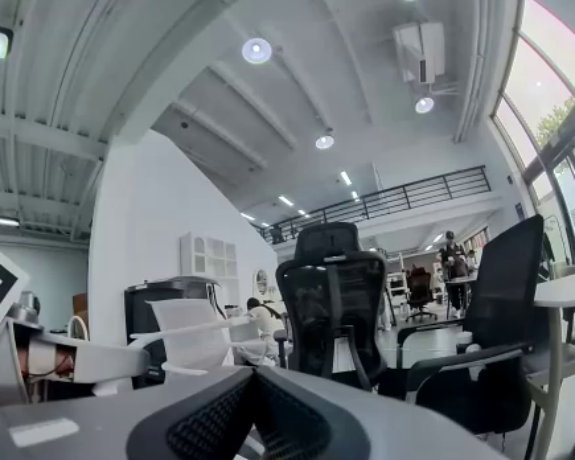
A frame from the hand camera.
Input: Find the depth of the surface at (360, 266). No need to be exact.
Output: 33 in
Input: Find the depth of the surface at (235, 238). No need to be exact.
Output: 151 in
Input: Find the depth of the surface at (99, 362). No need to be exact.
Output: 3 in
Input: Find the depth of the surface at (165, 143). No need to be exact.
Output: 112 in
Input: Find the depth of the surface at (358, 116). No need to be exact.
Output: 203 in
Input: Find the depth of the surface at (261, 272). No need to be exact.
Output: 166 in
